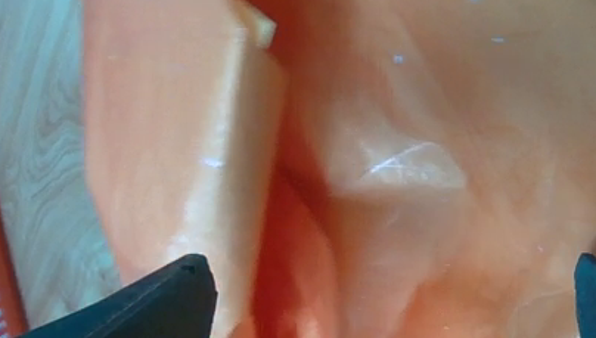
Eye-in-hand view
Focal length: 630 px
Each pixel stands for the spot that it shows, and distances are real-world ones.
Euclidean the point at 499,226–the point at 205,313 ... 7.8cm.
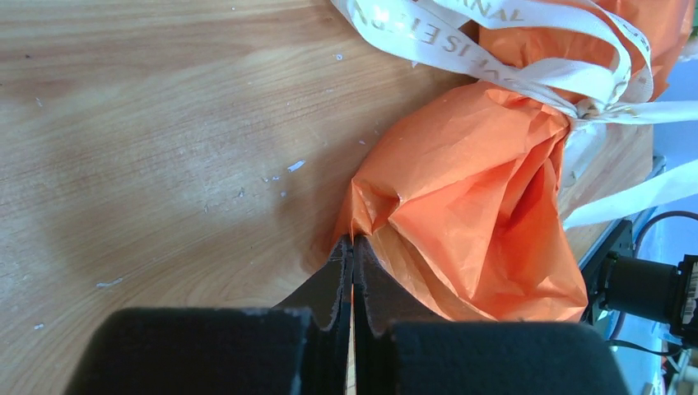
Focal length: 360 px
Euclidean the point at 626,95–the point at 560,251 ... 8.5cm.
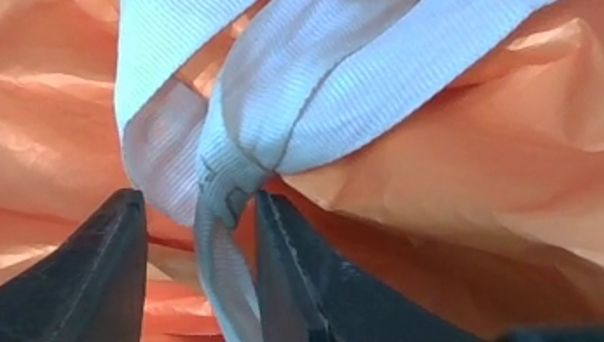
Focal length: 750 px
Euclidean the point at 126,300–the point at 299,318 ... 3.5cm.
